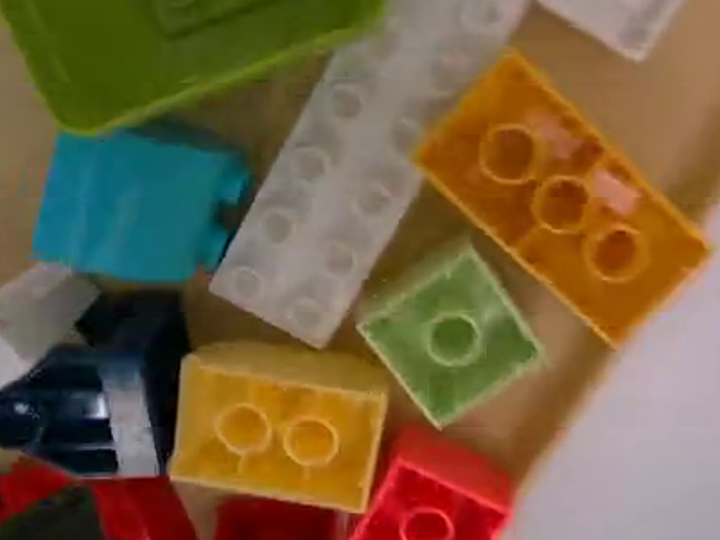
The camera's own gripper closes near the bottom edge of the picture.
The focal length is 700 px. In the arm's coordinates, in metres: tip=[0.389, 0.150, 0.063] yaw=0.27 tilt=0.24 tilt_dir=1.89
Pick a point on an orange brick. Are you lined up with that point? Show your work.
Orange brick: at (564, 201)
Spot straight below the gripper: (449, 346)
Gap right in the picture ≈ 0.026 m
Gap up in the picture ≈ 0.033 m
Picture right, in the arm's axes = (cos(yaw), sin(yaw)) = (cos(0.27), sin(0.27)) = (0.964, 0.267)
Picture up, in the arm's axes = (-sin(yaw), cos(yaw)) = (-0.267, 0.964)
Move = gap right × picture right + gap up × picture up = 0.026 × (0.964, 0.267) + 0.033 × (-0.267, 0.964) = (0.016, 0.039) m
Goal = tip + move = (0.389, 0.150) + (0.016, 0.039) = (0.405, 0.189) m
Distance to move = √(0.016² + 0.039²) = 0.042 m
Lined up (within 0.02 m)? 0.042 ≥ 0.02, so no
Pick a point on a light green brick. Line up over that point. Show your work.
Light green brick: at (451, 334)
Spot straight below the gripper: (449, 346)
Gap right in the picture ≈ 0.001 m
Gap up in the picture ≈ 0.002 m
Picture right, in the arm's axes = (cos(yaw), sin(yaw)) = (cos(0.27), sin(0.27)) = (0.964, 0.267)
Picture up, in the arm's axes = (-sin(yaw), cos(yaw)) = (-0.267, 0.964)
Move = gap right × picture right + gap up × picture up = 0.001 × (0.964, 0.267) + 0.002 × (-0.267, 0.964) = (0.000, 0.002) m
Goal = tip + move = (0.389, 0.150) + (0.000, 0.002) = (0.389, 0.152) m
Distance to move = √(0.000² + 0.002²) = 0.002 m
Lined up before the move (within 0.02 m)? 0.002 < 0.02, so yes
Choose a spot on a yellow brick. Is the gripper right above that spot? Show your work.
Yellow brick: at (280, 426)
Spot straight below the gripper: (449, 346)
Gap right in the picture ≈ -0.040 m
Gap up in the picture ≈ -0.020 m
Picture right, in the arm's axes = (cos(yaw), sin(yaw)) = (cos(0.27), sin(0.27)) = (0.964, 0.267)
Picture up, in the arm's axes = (-sin(yaw), cos(yaw)) = (-0.267, 0.964)
Move = gap right × picture right + gap up × picture up = -0.040 × (0.964, 0.267) + (-0.020) × (-0.267, 0.964) = (-0.033, -0.030) m
Goal = tip + move = (0.389, 0.150) + (-0.033, -0.030) = (0.356, 0.120) m
Distance to move = √((-0.033)² + (-0.030)²) = 0.045 m
Lined up (within 0.02 m)? 0.045 ≥ 0.02, so no
